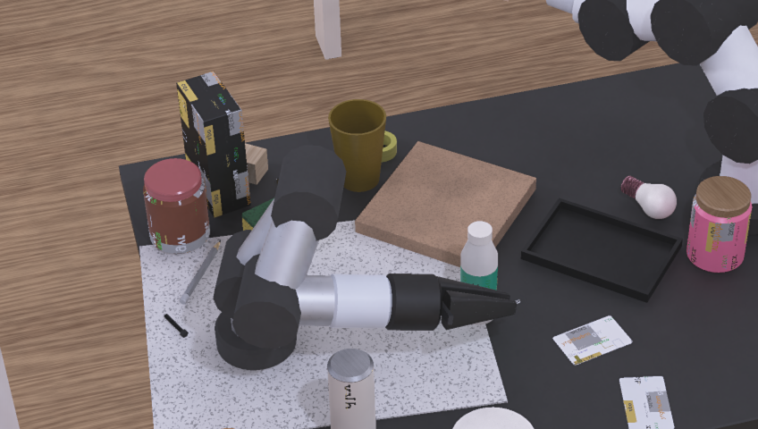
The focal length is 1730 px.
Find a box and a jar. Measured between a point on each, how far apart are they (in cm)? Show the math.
Box: at (214, 141), depth: about 228.4 cm
Jar: at (720, 224), depth: about 220.1 cm
Gap across the image: about 65.8 cm
Depth gap = 228.4 - 220.1 = 8.3 cm
Distance = sqrt(gap across the image^2 + depth gap^2) = sqrt(65.8^2 + 8.3^2) = 66.3 cm
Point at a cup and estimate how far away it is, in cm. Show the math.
Pixel: (358, 141)
Edges: (357, 99), (357, 191)
Size in pixels = 191 - 99 = 92 px
Physical size: about 12.7 cm
Distance = focal length * physical size / size in pixels = 1730 * 12.7 / 92 = 238.8 cm
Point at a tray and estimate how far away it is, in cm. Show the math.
Pixel: (602, 249)
Edges: (537, 228), (666, 271)
Size in pixels = sqrt((666 - 537)^2 + (271 - 228)^2) = 136 px
Physical size: about 18.3 cm
Distance = focal length * physical size / size in pixels = 1730 * 18.3 / 136 = 232.8 cm
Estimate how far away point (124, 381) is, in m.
3.308
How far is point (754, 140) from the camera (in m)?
2.209
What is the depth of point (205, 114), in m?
2.265
